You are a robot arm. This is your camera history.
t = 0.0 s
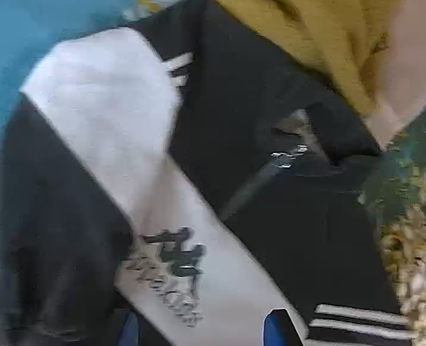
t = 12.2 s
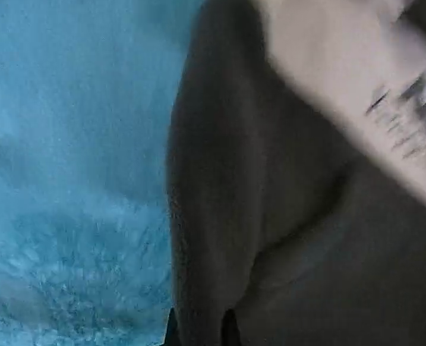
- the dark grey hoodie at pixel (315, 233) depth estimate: 21 cm.
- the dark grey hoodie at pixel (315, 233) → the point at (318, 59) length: 11 cm.
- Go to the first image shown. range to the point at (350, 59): 35 cm.
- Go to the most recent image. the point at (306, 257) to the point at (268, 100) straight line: 9 cm.
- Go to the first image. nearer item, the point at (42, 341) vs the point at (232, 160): The point at (42, 341).
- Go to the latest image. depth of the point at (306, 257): 20 cm.
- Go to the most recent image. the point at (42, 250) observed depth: 16 cm.
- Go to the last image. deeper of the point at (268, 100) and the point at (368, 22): The point at (368, 22).
